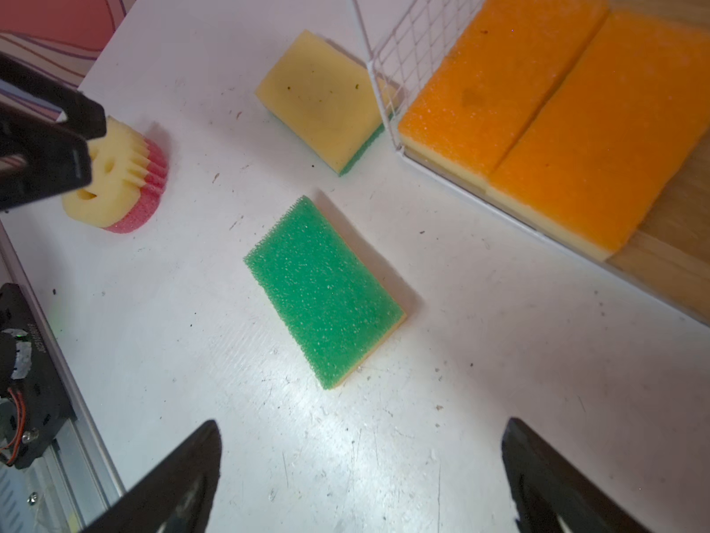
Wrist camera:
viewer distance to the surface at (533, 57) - 17.4 centimetres
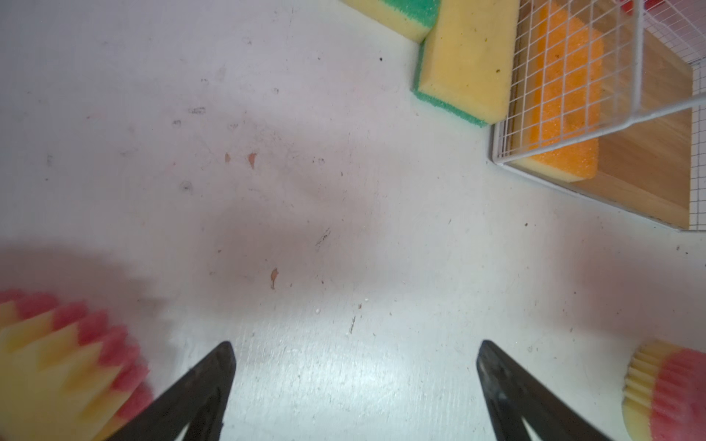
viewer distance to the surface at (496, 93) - 17.8 centimetres
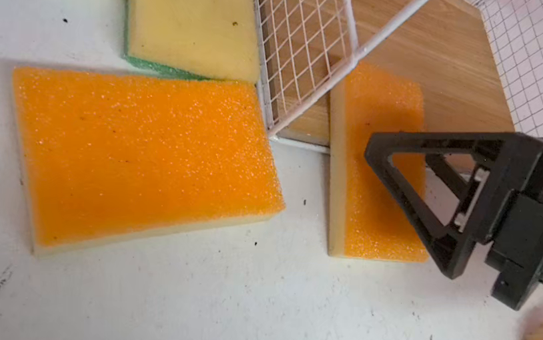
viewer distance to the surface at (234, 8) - 26.5 centimetres
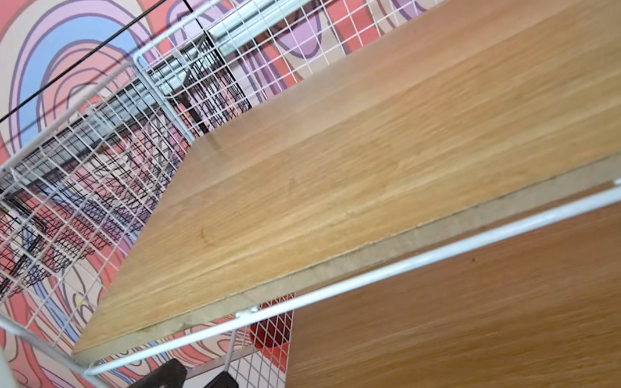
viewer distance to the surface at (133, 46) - 50.4 centimetres
